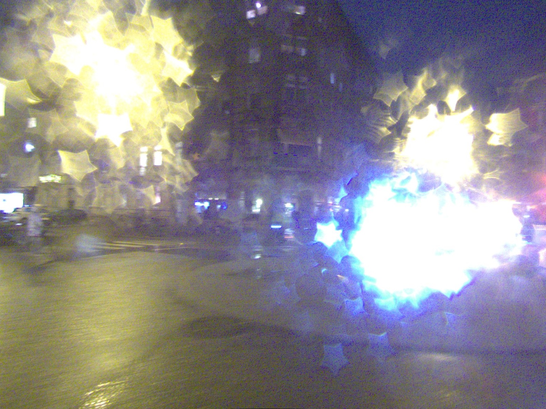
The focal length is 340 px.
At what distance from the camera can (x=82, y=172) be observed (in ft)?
118

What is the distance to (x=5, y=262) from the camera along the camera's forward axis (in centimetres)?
881

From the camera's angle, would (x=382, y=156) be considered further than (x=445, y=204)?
Yes

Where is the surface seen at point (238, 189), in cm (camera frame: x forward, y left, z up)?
(2554, 265, 109)

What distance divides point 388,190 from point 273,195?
31.6 metres

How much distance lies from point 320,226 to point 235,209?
6.91m

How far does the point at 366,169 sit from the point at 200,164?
73.8ft

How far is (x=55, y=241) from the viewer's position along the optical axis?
11985 millimetres

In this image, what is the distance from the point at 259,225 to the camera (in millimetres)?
24315

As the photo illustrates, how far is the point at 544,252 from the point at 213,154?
22.5 m

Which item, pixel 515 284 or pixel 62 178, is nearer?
pixel 515 284

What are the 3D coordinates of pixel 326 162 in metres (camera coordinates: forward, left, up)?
(28.32, -4.50, 3.40)

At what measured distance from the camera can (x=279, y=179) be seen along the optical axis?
2433cm

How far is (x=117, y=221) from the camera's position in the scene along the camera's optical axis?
75.2 feet

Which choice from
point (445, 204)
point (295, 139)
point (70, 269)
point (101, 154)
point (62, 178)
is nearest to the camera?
point (70, 269)

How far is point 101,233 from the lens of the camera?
21.4 meters

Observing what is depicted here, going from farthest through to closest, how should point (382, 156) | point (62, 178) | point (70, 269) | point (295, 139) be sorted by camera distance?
point (382, 156), point (62, 178), point (295, 139), point (70, 269)

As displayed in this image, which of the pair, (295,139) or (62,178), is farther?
(62,178)

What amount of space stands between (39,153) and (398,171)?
52.4 meters

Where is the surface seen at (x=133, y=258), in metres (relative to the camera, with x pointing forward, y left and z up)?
(9.82, 4.09, -1.53)

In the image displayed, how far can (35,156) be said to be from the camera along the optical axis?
133 feet

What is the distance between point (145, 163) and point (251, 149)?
11.5 meters

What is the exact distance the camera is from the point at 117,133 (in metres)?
33.1
